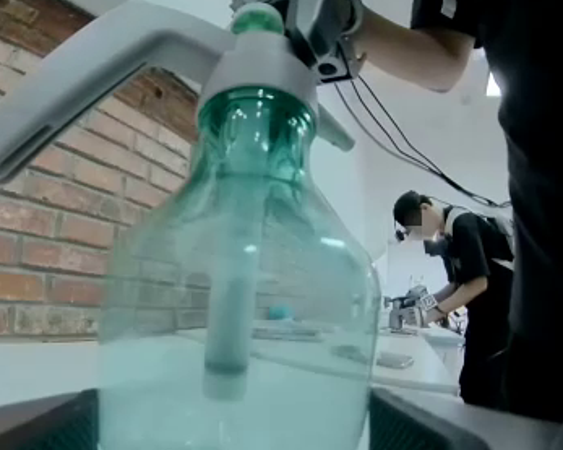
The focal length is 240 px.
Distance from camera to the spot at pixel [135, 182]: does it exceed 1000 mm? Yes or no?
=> no
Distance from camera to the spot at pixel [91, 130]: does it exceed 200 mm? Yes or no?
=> yes
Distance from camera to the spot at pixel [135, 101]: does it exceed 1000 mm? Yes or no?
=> no
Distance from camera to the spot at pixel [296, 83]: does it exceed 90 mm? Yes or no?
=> yes
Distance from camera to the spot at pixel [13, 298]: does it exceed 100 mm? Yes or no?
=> yes
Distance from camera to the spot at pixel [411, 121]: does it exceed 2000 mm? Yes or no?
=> yes
